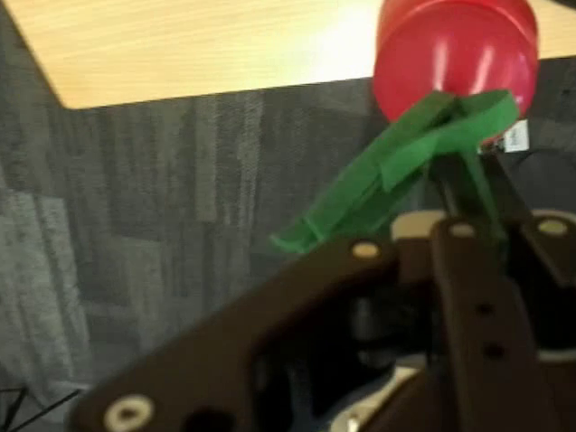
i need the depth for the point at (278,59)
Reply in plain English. In this image, the depth of the point at (278,59) is roughly 42.2 centimetres.
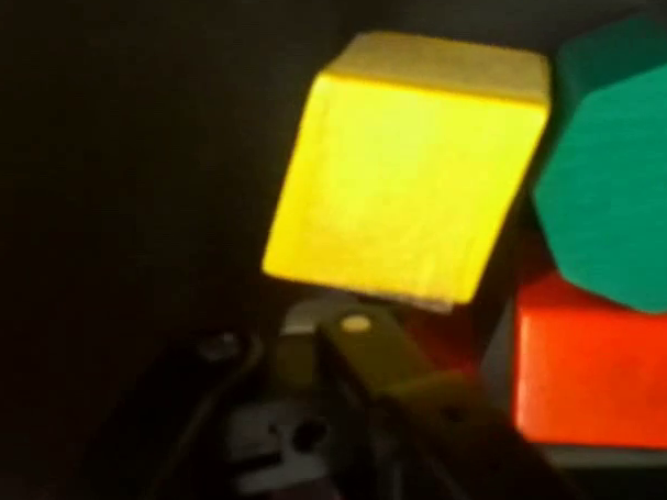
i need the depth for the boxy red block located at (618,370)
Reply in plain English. In this image, the depth of the boxy red block located at (618,370) is roughly 13.2 centimetres.
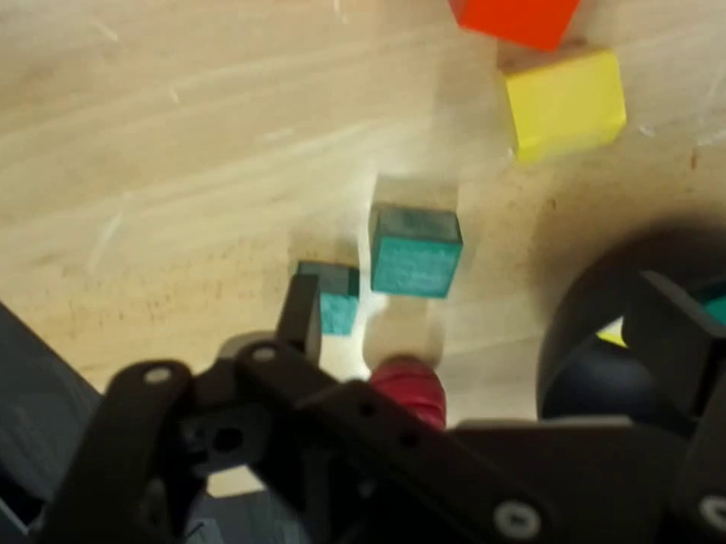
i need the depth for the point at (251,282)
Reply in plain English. In this image, the depth of the point at (251,282) is roughly 31.3 centimetres.
